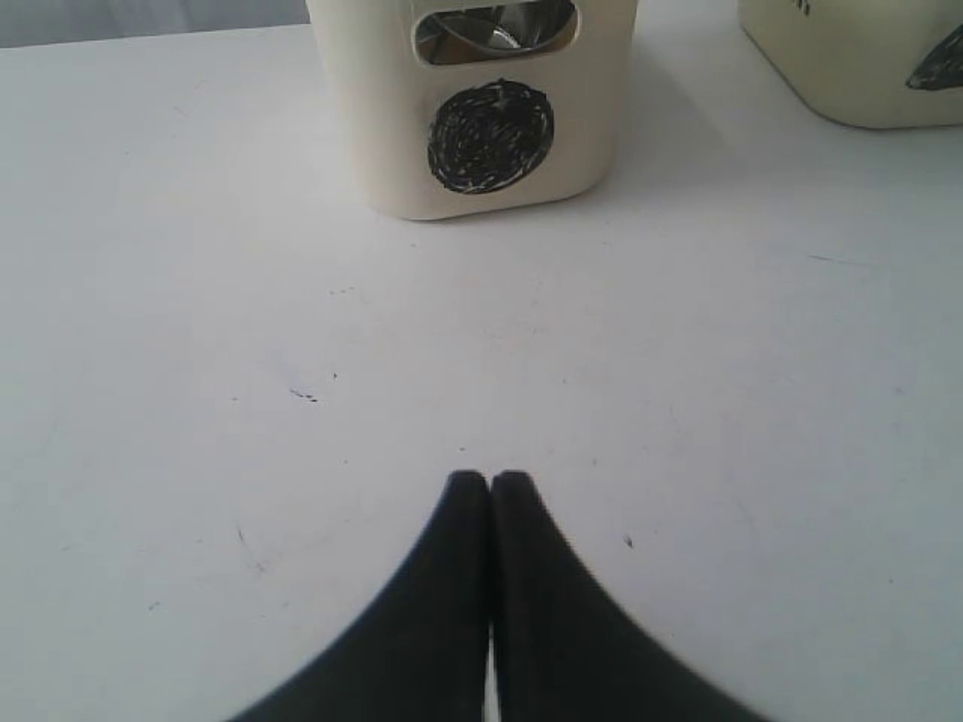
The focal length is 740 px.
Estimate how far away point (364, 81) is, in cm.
35.0
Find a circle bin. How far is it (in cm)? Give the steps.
Location: (479, 106)
Opposite edges: (340, 109), (619, 109)
Size in the image = 619 - 340 = 279 px
Physical size ~ 14.7 cm
Distance from the camera = focal length * physical size / size in the image = 740 * 14.7 / 279 = 39.0 cm
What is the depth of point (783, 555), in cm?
25.6
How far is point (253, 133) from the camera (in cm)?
50.8
